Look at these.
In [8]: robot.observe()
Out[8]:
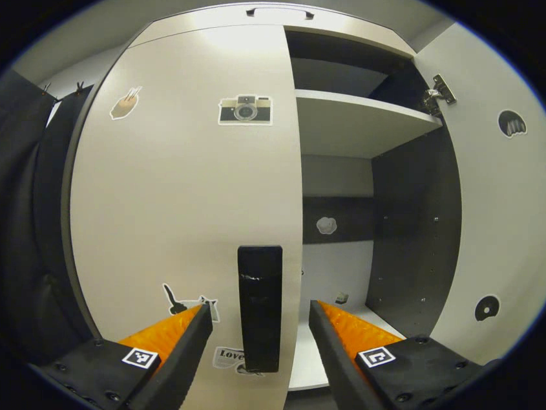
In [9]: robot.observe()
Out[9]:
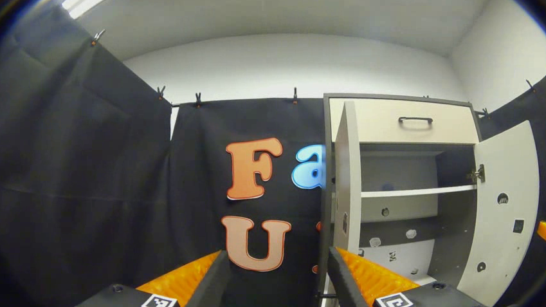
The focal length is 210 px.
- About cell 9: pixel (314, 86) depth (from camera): 1650 mm.
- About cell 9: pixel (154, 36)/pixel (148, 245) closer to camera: Pixel (148, 245).
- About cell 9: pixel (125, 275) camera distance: 493 mm.
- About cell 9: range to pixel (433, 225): 604 mm.
